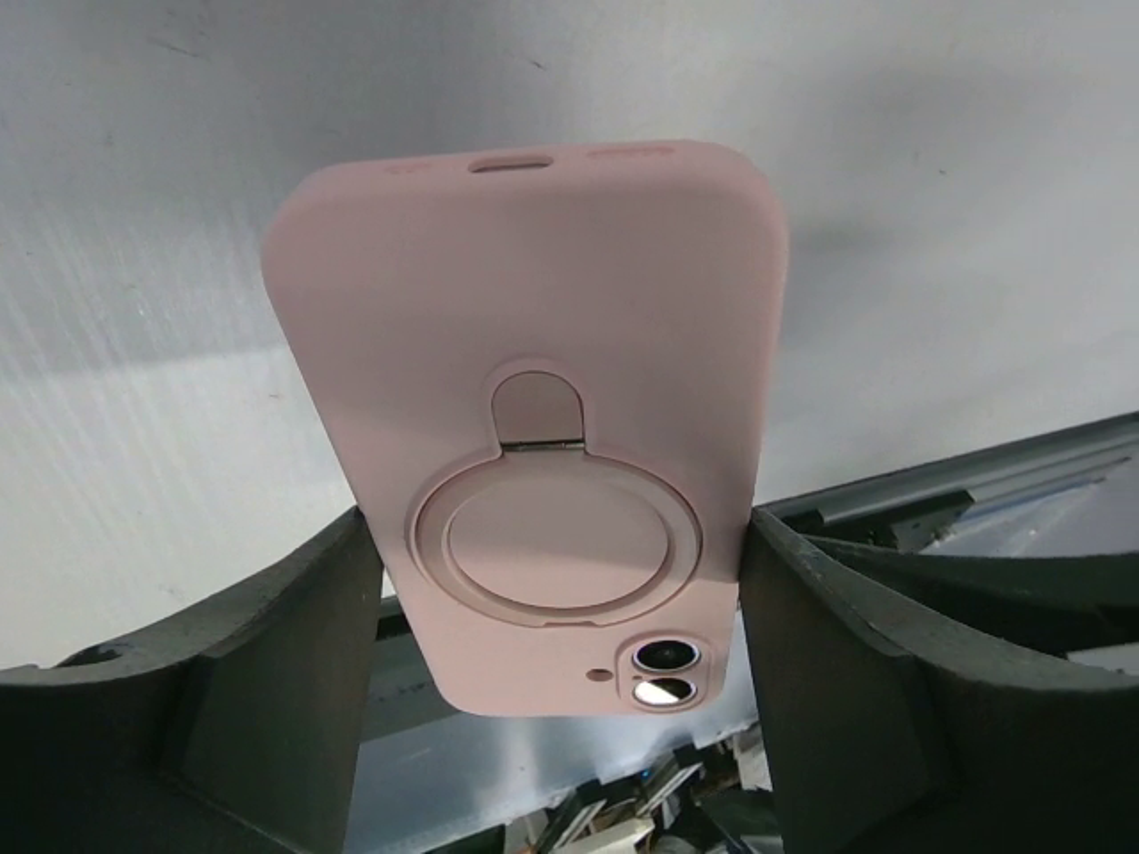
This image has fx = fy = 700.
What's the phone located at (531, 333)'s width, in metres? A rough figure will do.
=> About 0.07m.
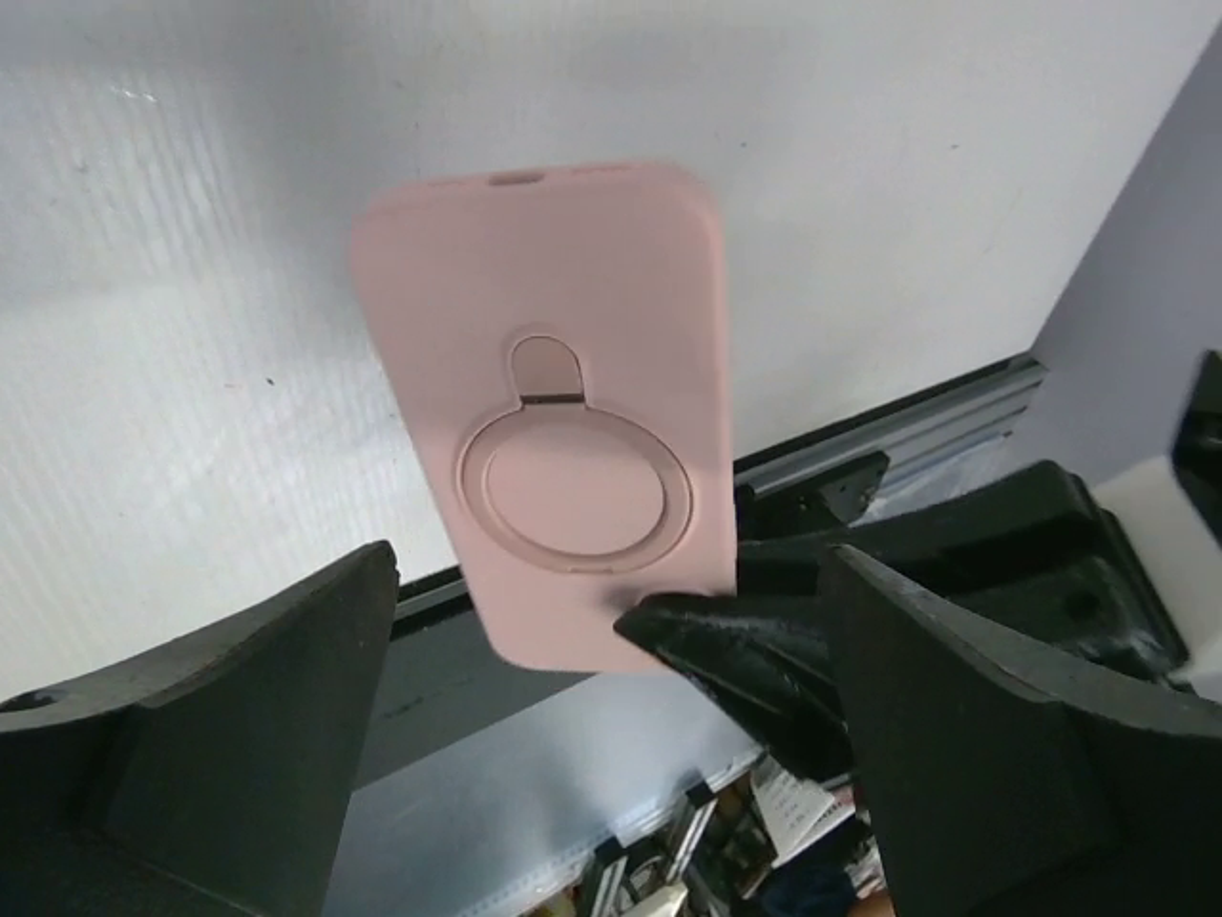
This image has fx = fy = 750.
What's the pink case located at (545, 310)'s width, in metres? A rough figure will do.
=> About 0.07m.
